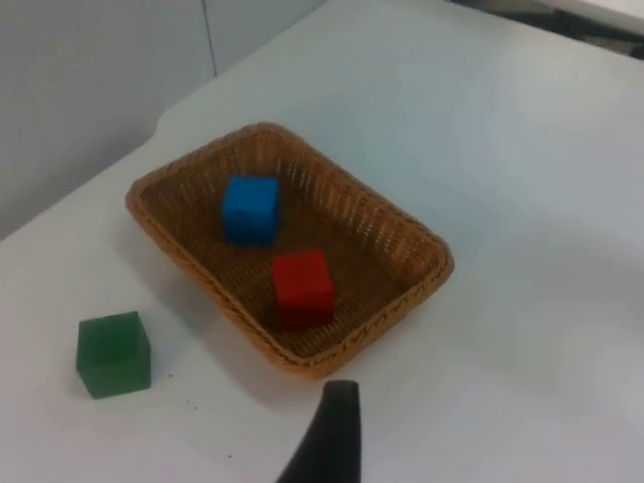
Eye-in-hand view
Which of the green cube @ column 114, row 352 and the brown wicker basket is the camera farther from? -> The brown wicker basket, I'd say.
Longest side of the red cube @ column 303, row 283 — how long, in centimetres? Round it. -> Estimated 7 cm.
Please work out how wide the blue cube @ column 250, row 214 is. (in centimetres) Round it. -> It's about 5 cm across.
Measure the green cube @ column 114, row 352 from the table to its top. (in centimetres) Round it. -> It's 5 cm tall.
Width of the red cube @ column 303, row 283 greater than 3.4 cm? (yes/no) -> yes
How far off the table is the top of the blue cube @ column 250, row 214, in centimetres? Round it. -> Its top is 7 cm up.
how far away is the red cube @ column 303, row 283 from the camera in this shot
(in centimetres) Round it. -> It's roughly 54 cm from the lens.
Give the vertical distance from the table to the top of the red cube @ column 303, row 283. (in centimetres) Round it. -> Its top is 6 cm up.
